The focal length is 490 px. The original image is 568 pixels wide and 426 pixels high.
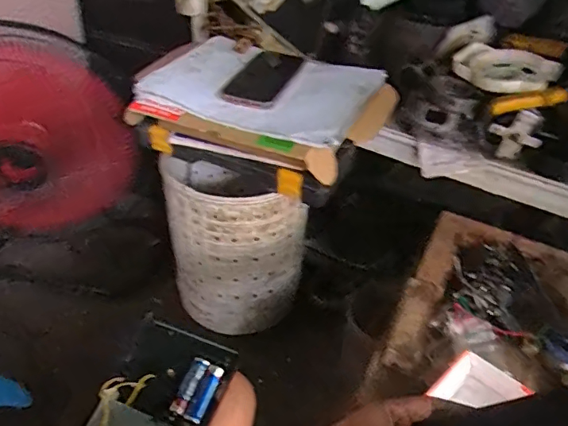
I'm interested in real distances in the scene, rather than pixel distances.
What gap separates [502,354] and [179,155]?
1.748ft

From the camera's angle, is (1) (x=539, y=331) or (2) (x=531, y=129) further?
(2) (x=531, y=129)

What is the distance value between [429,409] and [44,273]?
1.01m

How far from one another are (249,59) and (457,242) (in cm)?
43.4

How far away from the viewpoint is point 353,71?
743 mm

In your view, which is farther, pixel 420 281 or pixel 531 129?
pixel 531 129

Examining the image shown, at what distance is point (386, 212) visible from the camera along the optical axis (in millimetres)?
1049

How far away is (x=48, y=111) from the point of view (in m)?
0.89

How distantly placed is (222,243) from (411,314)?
1.080 feet

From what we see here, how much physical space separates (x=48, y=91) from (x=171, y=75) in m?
0.28

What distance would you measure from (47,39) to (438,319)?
2.314 ft

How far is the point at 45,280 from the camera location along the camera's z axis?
1.13 m

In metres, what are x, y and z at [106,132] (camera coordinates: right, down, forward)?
(-0.363, -0.165, 1.006)

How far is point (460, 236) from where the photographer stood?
73.0cm

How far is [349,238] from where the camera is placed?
1081mm

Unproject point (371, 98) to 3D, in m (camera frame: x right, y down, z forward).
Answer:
(0.125, -0.164, 0.701)

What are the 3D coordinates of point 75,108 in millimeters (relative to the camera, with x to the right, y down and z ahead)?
(-385, -193, 909)

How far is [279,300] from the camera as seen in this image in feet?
3.06

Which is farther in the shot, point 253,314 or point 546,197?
point 253,314

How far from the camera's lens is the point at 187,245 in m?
0.83

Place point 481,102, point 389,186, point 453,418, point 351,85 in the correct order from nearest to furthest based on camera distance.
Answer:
point 453,418 → point 351,85 → point 481,102 → point 389,186

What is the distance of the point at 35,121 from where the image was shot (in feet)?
2.96

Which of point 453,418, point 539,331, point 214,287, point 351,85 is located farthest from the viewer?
point 214,287
